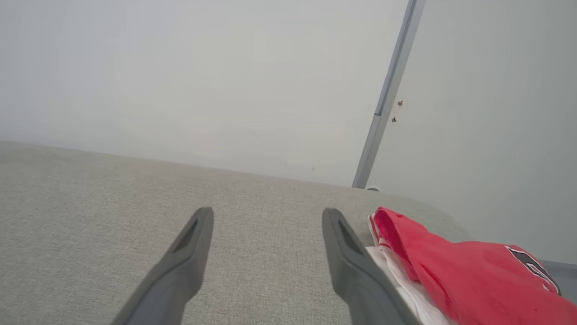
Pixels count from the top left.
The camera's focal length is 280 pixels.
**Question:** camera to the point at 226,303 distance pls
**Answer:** About 23.0 cm

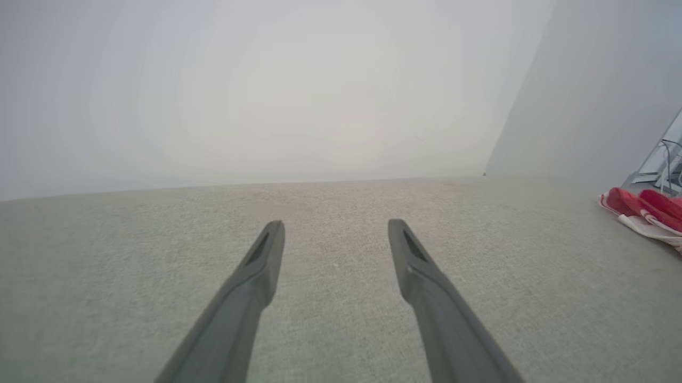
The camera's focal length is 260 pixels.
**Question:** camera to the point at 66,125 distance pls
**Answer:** About 36.7 cm

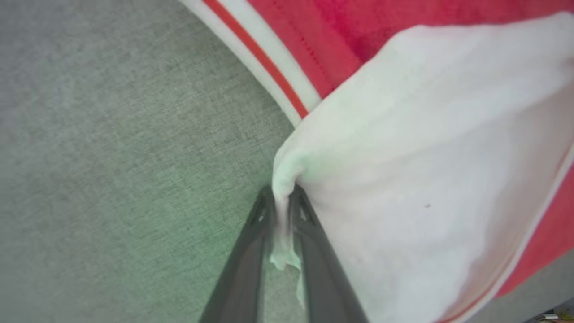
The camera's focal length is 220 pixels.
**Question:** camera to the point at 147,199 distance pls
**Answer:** About 10.1 cm

